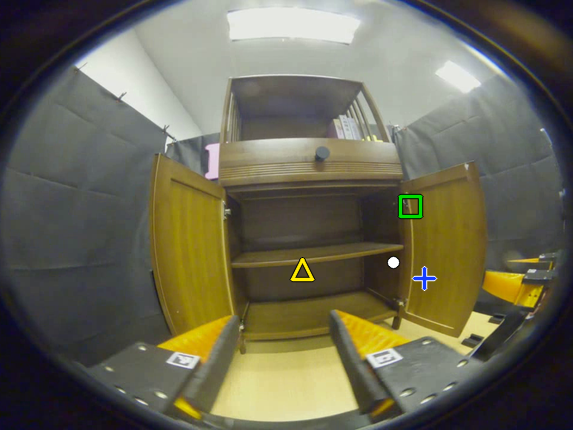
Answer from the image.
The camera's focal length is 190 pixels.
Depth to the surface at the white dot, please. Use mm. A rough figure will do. 616 millimeters
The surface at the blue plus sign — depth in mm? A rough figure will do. 451 millimeters
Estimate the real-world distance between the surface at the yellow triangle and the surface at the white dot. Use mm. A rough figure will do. 424 millimeters
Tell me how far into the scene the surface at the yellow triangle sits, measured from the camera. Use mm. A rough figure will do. 868 millimeters
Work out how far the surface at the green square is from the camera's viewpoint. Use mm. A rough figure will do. 530 millimeters
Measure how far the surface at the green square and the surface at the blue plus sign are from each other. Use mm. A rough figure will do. 265 millimeters
